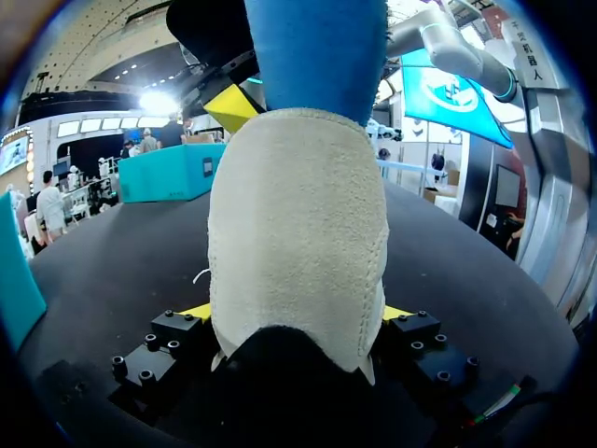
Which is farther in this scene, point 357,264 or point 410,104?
point 410,104

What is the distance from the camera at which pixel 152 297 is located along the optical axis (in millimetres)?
136

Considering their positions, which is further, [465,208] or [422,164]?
[422,164]

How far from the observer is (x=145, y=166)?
1.308 feet

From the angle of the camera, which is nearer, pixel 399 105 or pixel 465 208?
pixel 465 208

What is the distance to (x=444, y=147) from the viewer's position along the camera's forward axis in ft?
8.316

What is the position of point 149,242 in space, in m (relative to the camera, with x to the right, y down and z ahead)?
(-0.215, 0.020, 0.230)

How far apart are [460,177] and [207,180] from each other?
2.060m

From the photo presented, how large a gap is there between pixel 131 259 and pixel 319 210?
0.845 feet

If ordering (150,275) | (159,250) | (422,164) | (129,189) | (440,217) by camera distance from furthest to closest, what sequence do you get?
(422,164) > (129,189) > (440,217) > (159,250) > (150,275)

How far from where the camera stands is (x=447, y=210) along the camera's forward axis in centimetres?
152.9

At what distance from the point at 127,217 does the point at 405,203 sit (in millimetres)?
678

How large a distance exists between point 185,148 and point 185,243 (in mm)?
278

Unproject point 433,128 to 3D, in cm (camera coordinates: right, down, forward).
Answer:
(257.9, -189.8, 270.9)

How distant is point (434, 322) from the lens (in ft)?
0.205

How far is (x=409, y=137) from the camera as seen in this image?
3.675 meters

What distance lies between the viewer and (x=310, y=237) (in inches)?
2.18

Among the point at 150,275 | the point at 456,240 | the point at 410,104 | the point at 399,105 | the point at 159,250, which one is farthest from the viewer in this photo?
the point at 399,105

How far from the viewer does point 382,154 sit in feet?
13.777

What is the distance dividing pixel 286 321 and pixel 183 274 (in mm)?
164

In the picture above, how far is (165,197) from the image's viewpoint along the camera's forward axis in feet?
1.421

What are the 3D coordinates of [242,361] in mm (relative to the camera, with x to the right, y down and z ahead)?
(-17, 41, 49)

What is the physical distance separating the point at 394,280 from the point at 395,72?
18.453 ft
